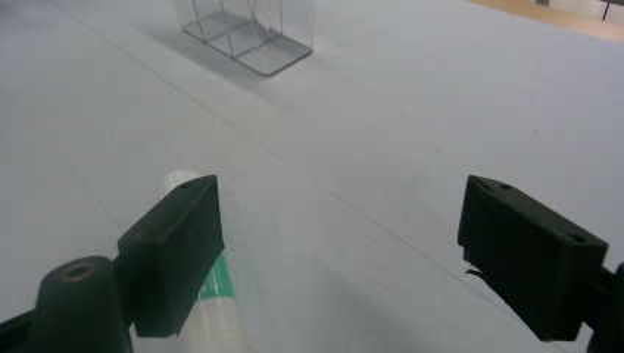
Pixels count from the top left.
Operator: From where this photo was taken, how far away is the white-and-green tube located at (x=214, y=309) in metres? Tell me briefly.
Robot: Looks like 0.122 metres.
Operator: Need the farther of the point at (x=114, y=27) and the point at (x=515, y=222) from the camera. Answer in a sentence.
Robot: The point at (x=114, y=27) lies farther out.
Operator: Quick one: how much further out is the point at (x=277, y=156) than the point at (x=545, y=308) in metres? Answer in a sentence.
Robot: The point at (x=277, y=156) is 0.135 metres farther back.
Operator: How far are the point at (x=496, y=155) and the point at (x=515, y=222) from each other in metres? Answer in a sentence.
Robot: It comes to 0.149 metres.
